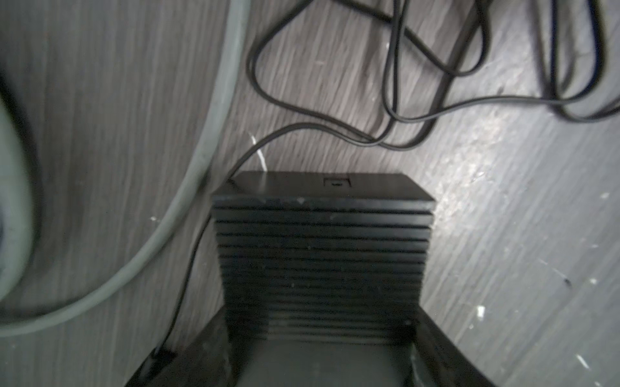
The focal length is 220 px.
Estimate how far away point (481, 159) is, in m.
0.084
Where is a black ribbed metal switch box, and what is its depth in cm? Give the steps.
Location: (324, 239)
Endpoints: (219, 255), (425, 259)
Span in pixels = √((425 − 219)² + (259 − 255)²) = 206 px
Physical span ≈ 6.4 cm
Depth = focal length × physical span ÷ span in pixels = 220 × 6.4 ÷ 206 = 6.8 cm
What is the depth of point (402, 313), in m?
0.072
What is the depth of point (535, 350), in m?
0.103
